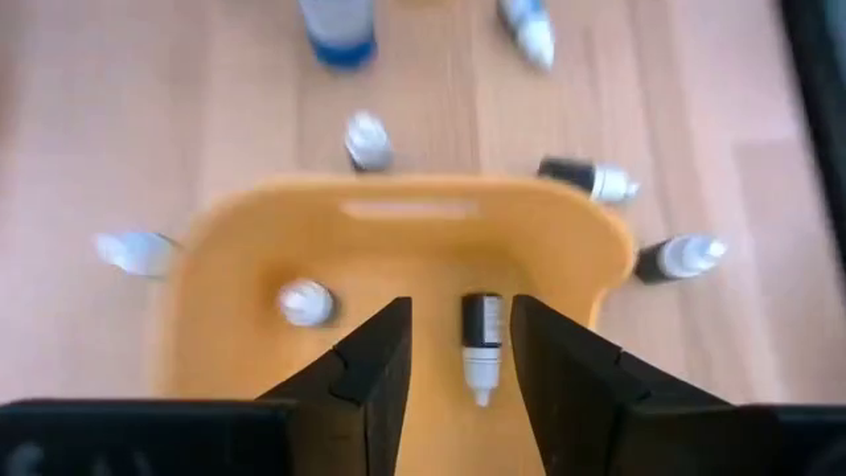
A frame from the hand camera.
- If this photo were rotated 180 degrees, which side of the blue-capped bottle at (339, 19) would the small white-capped bottle at (682, 257) be on: left or right?
- left
- Suppose the small white-capped bottle at (682, 257) and the blue-capped bottle at (339, 19) swapped spots. In the image, which side of the blue-capped bottle at (339, 19) would the small white-capped bottle at (682, 257) then be on: left or right?
- left
- With y measured upward from the image's bottom edge, is the y of the blue-capped bottle at (339, 19) less than the y of the small white-capped bottle at (682, 257)?
- no
